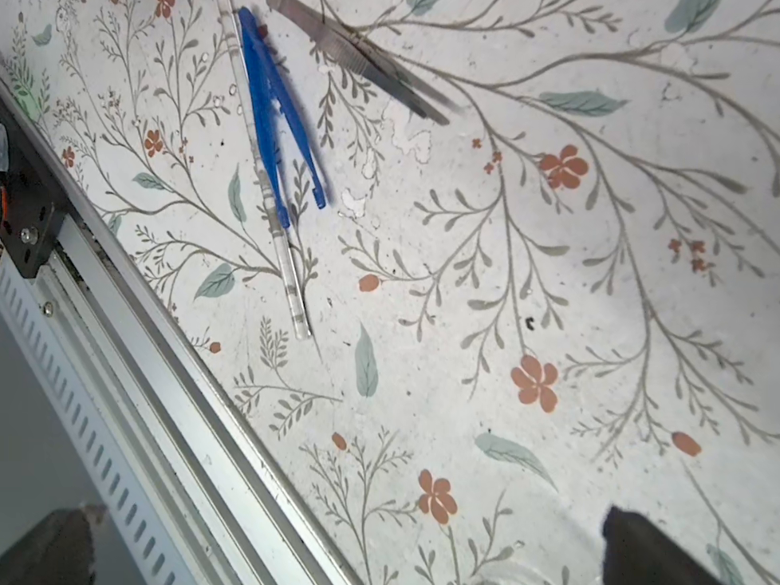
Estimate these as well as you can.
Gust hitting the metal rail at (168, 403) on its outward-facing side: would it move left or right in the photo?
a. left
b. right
b.
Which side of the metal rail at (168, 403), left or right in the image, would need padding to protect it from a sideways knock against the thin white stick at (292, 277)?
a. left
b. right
b.
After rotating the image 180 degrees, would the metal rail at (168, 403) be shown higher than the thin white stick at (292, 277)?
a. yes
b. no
a.
